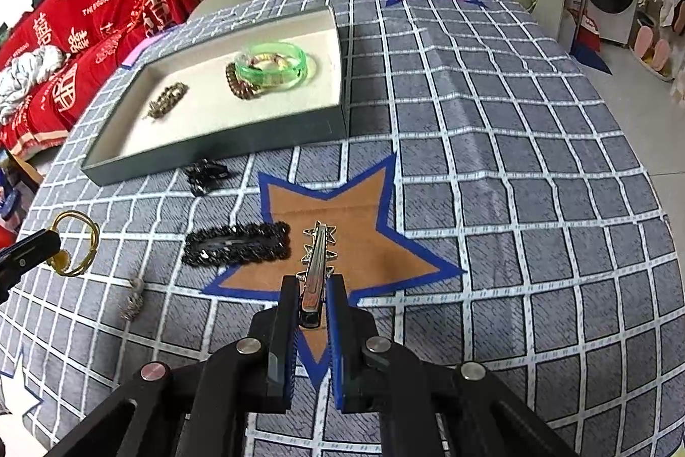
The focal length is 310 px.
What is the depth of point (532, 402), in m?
0.111
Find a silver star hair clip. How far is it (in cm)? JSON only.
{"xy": [315, 261], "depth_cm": 13.6}
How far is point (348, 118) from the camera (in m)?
0.255
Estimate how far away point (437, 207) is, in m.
0.191
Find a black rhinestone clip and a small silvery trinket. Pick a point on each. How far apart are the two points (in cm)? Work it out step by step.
Black rhinestone clip: at (237, 243), depth ≈ 21.0 cm
Small silvery trinket: at (132, 301), depth ≈ 20.9 cm
Gap across the image ≈ 10.3 cm
Depth gap = 21.0 - 20.9 = 0.1 cm
Straight-line distance = √(gap across the image² + depth gap²) = √(10.3² + 0.1²) = 10.3 cm
